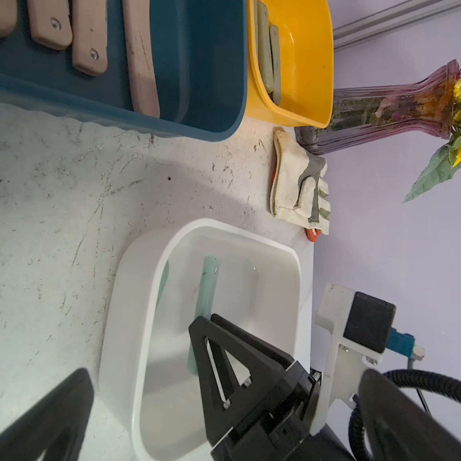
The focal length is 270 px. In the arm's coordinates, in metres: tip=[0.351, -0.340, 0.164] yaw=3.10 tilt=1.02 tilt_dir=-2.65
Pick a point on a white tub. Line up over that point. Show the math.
White tub: pixel (142, 375)
Going straight down, the gripper lands at: (56, 311)
Error right in the image ≈ 0.021 m
Error up in the image ≈ -0.031 m
Image right, in the arm's axes = (cos(yaw), sin(yaw)) = (cos(3.10), sin(3.10)) = (-0.999, 0.042)
Image up, in the arm's axes = (-sin(yaw), cos(yaw)) = (-0.042, -0.999)
Move = error right × image right + error up × image up = 0.021 × (-0.999, 0.042) + (-0.031) × (-0.042, -0.999) = (-0.020, 0.032) m
Target = tip + move = (0.351, -0.340) + (-0.020, 0.032) = (0.331, -0.308) m
Distance to move = √((-0.020)² + 0.032²) = 0.038 m
Lined up before moving (within 0.02 m)? 0.038 ≥ 0.02, so no
